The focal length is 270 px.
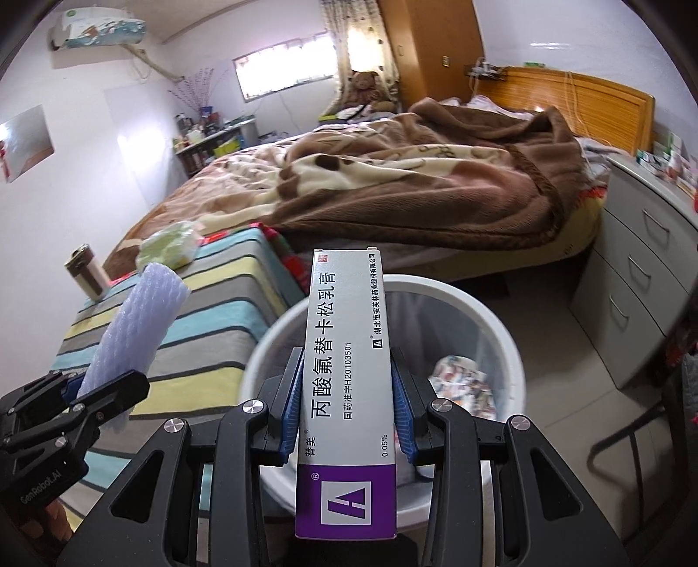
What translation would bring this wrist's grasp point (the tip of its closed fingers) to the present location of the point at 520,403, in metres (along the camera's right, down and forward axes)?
(0.126, 0.046, 0.020)

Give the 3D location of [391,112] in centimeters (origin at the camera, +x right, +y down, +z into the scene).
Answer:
(42.9, -155.3, 197.1)

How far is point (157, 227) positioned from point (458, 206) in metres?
0.887

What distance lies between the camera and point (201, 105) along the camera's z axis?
195.0 centimetres

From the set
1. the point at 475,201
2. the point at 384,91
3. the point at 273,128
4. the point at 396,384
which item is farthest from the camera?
the point at 273,128

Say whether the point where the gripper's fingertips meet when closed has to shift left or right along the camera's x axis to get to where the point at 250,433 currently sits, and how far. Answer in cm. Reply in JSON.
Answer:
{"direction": "left", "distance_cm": 2.8}

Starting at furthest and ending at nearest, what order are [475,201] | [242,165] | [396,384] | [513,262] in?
[242,165] > [513,262] > [475,201] > [396,384]

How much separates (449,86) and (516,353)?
1.976m

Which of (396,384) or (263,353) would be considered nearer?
(396,384)

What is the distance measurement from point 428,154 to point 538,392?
0.763m

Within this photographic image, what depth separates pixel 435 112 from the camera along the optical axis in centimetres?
79.6

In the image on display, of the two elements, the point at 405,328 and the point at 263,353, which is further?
the point at 405,328

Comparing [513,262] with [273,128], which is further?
[273,128]

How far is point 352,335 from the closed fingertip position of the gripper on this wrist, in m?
0.028

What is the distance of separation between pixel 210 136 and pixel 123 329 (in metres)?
2.514

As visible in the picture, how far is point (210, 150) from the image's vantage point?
81.75 inches

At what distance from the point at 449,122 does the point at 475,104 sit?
0.735 m

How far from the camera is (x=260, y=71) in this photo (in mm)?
1851

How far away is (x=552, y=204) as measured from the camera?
17.27 inches

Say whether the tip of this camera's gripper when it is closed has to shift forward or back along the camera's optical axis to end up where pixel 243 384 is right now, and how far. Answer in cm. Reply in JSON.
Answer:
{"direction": "forward", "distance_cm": 8.7}

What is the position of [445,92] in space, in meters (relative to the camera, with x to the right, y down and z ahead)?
(0.712, -1.370, 1.396)

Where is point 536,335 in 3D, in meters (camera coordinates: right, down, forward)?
(0.610, 0.145, 0.677)

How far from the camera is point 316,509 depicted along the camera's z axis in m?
0.067

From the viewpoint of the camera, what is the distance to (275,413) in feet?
0.246

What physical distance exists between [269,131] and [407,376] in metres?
2.811

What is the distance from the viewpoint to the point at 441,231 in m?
0.489

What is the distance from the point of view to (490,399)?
183mm
